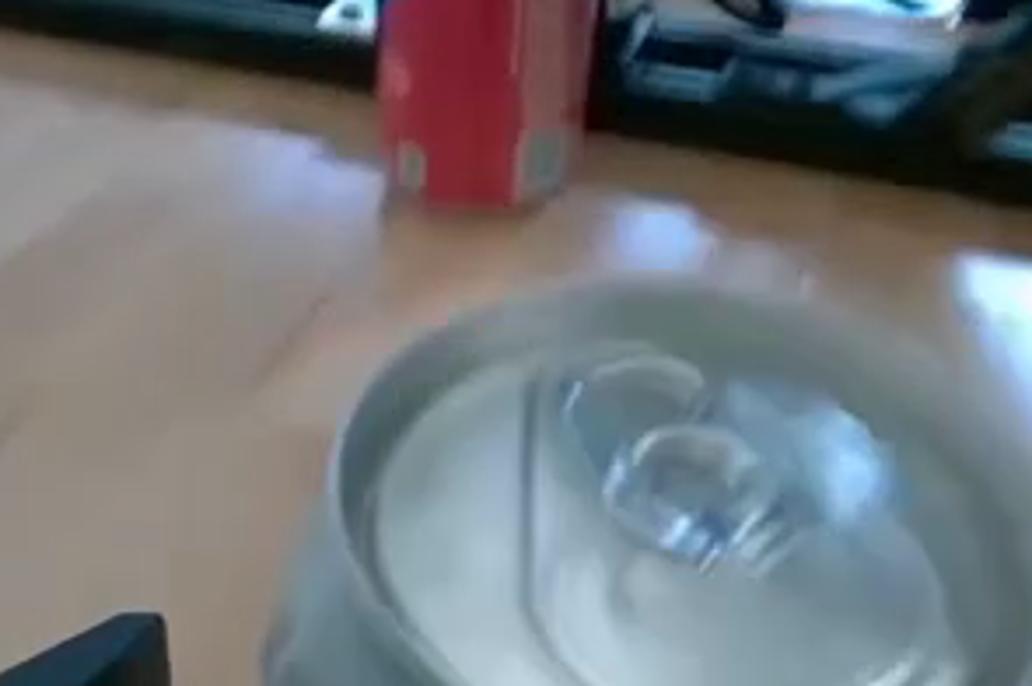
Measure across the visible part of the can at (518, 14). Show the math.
True size ≈ 6.2 cm
Edge pixels: (379, 14), (596, 14)
Size in the image = 596 − 379 = 217 px
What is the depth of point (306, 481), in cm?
26.1
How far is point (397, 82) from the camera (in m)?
0.332
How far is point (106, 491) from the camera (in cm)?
25.7
